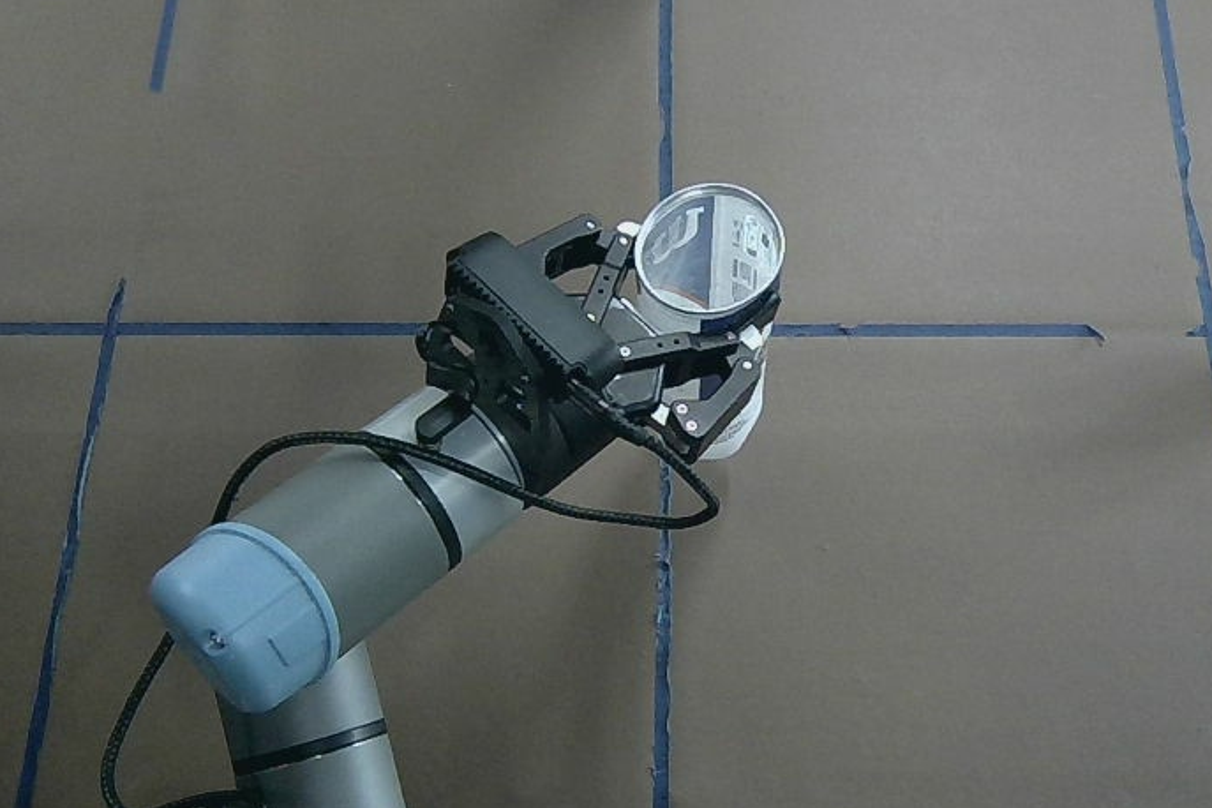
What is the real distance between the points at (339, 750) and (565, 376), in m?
0.225
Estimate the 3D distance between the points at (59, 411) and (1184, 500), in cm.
78.8
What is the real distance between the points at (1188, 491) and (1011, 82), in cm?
35.7
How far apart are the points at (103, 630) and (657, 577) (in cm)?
36.8
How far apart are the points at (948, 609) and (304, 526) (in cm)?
46.4
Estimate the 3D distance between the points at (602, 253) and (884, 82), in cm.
43.6
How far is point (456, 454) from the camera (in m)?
0.539
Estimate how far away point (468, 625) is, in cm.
82.2
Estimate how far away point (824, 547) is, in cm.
83.9
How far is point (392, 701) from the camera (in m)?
0.800
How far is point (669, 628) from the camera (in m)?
0.819
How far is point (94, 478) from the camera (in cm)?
85.2
